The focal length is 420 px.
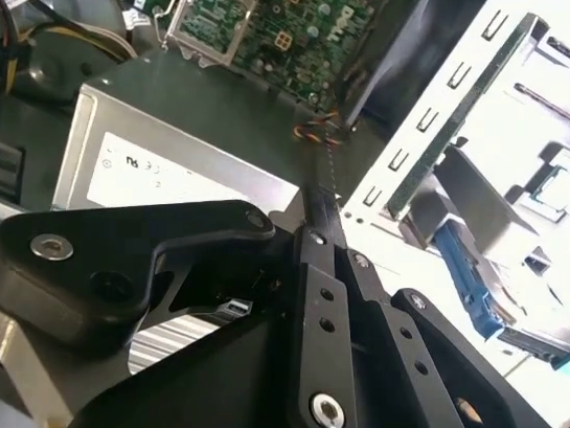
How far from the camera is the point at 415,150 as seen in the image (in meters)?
0.190

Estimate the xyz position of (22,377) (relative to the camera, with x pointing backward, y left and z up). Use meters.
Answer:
(-0.067, 0.042, -0.026)

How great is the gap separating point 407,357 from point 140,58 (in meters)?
0.247

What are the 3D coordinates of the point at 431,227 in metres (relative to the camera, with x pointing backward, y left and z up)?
(-0.367, -0.132, -0.012)

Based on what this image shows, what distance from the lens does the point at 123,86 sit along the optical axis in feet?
0.711

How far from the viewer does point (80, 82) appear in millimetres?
350

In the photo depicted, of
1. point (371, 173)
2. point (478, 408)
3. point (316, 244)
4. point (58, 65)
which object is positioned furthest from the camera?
point (58, 65)

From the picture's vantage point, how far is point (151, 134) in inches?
8.22

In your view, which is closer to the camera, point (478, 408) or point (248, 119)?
point (478, 408)

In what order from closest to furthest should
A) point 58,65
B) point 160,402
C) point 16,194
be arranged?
point 160,402 → point 16,194 → point 58,65

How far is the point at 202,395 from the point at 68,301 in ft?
0.083

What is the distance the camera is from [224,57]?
0.303m

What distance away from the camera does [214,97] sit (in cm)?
26.8

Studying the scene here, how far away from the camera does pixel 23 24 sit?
1.021 feet

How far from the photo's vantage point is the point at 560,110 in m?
0.335

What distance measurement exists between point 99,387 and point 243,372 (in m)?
0.023

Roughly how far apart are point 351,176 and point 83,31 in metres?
0.243

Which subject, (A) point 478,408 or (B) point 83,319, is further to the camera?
(A) point 478,408

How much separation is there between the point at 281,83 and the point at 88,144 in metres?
0.170

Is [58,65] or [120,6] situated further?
[58,65]

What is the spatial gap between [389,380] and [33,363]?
6.2cm

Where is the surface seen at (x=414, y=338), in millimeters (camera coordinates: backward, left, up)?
(-89, -28, -27)

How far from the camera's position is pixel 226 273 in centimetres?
10.6
